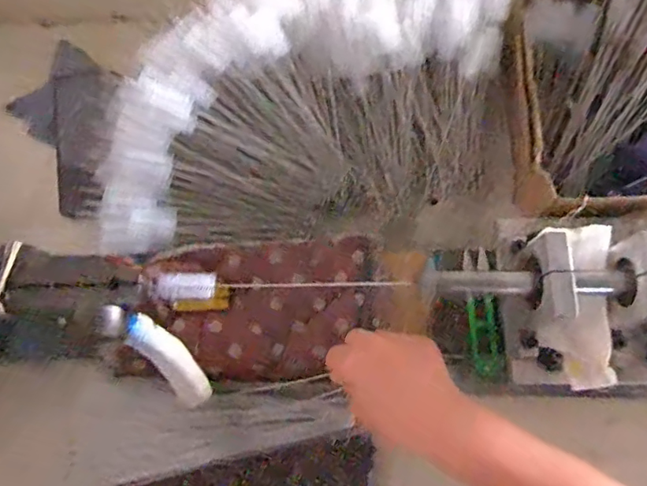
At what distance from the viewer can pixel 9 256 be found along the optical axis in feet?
1.281

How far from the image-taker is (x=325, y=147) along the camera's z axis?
1.727 ft

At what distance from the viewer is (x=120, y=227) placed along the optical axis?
0.490 meters

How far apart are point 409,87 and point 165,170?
0.249 m

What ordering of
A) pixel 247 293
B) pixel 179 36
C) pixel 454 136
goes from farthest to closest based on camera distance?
pixel 454 136, pixel 247 293, pixel 179 36

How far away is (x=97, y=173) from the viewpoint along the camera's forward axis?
0.516m

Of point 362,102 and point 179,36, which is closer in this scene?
point 179,36

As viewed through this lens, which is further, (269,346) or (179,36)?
(269,346)

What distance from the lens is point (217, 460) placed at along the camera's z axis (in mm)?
490

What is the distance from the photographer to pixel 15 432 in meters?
0.504

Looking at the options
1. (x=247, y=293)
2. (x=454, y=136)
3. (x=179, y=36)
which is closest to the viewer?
(x=179, y=36)

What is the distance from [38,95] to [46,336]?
0.293 metres

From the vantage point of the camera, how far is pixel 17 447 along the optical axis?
19.83 inches

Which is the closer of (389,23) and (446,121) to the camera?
(389,23)

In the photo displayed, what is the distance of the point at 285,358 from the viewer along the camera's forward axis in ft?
1.599

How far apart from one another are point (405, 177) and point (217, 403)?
11.48 inches

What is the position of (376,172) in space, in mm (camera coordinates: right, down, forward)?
(55, -73, 541)

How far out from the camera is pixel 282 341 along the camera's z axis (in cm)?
48.7

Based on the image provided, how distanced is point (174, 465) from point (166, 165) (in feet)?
0.928

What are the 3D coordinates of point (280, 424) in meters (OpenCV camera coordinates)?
(-0.040, 0.169, 0.487)

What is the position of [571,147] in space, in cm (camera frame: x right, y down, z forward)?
(25.6, -9.9, 53.8)

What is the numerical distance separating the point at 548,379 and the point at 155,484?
14.53 inches

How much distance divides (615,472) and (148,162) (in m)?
0.525
